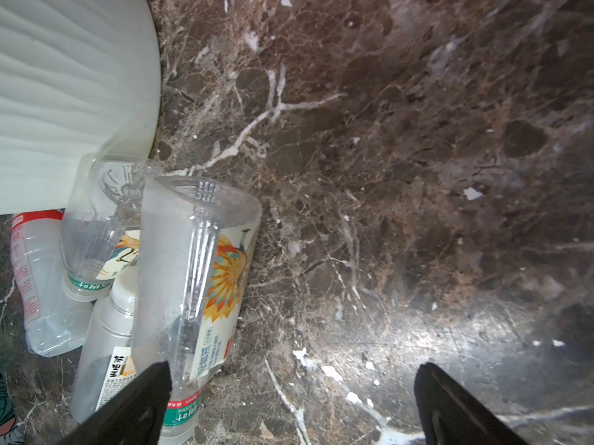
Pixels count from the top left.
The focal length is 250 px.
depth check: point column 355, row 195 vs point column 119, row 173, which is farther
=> Point column 119, row 173.
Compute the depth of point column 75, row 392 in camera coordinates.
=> 8.7 inches.
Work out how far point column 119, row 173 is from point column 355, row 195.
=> 6.8 inches.
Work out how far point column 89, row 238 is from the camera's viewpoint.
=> 7.1 inches.
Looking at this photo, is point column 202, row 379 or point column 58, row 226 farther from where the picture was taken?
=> Point column 58, row 226.
